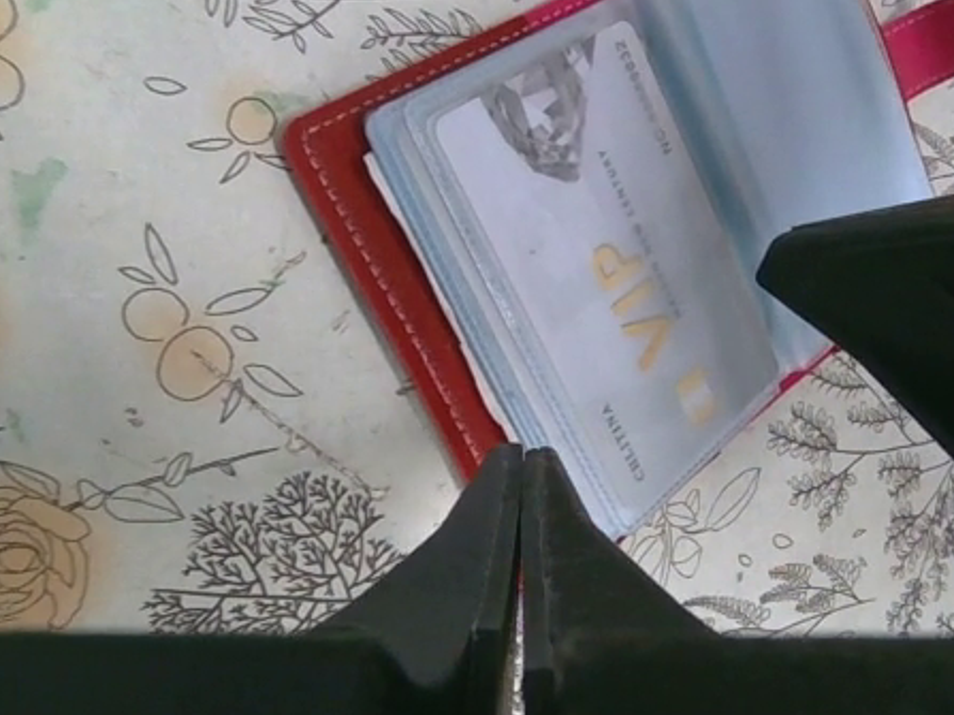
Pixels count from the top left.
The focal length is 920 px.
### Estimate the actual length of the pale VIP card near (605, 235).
8.6 cm

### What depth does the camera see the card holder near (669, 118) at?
19.0 cm

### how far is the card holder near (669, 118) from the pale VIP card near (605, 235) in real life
3.0 cm

